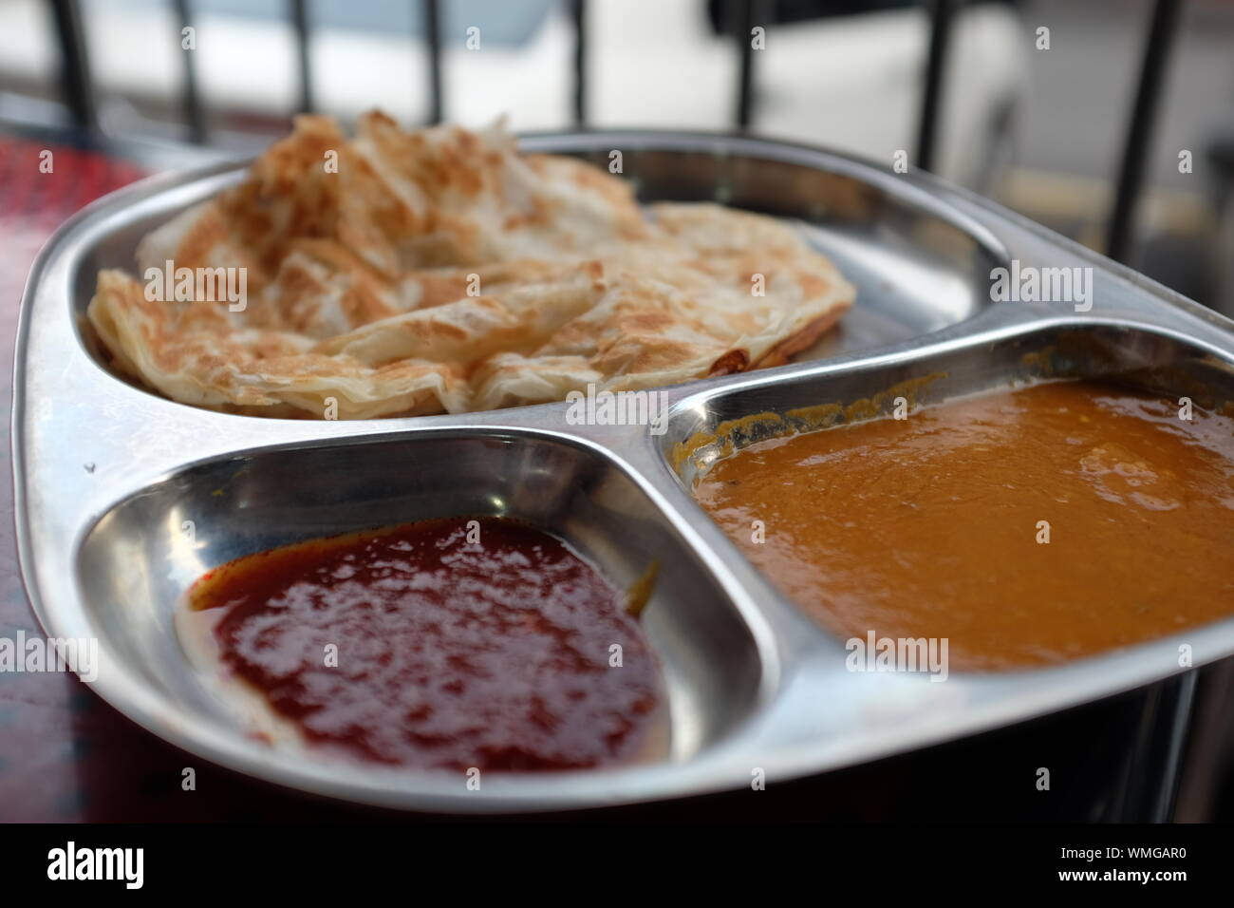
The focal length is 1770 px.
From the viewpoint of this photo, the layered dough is 36 cm away.
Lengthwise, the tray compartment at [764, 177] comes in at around 20 cm.
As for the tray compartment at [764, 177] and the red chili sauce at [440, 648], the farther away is the tray compartment.
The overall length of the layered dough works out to 15 cm.
